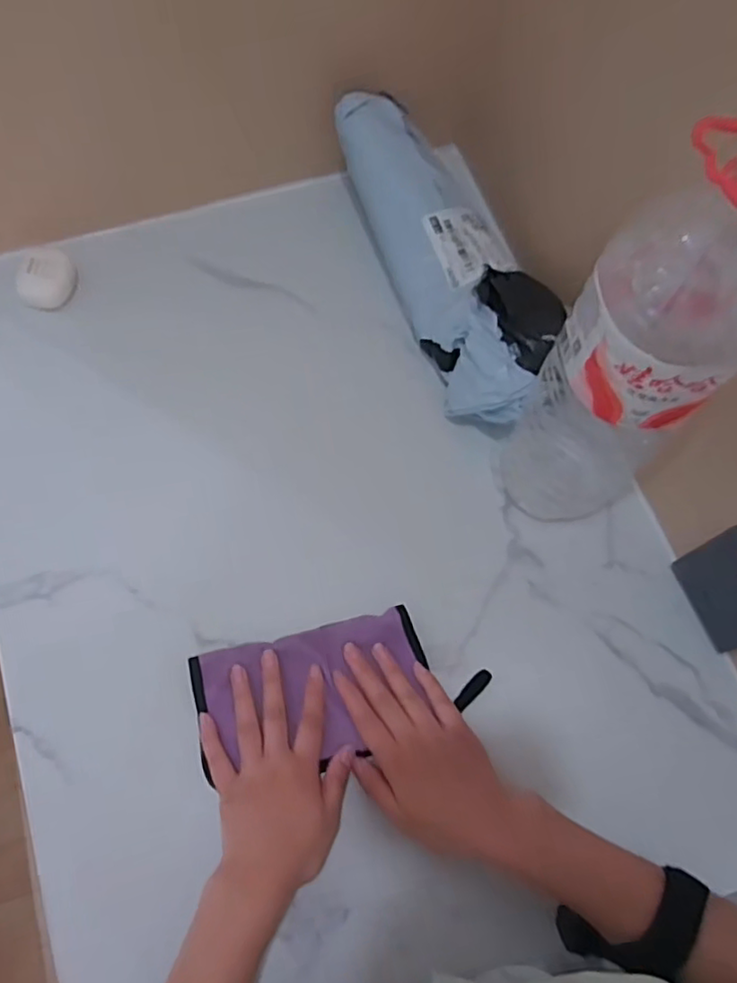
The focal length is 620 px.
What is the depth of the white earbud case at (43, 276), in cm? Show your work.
Opposite edges: (46, 249), (46, 312)
Physical size ≈ 6.2 cm
Size in the image = 312 − 249 = 63 px
Depth = focal length × physical size ÷ size in the image = 620 × 6.2 ÷ 63 = 61.0 cm
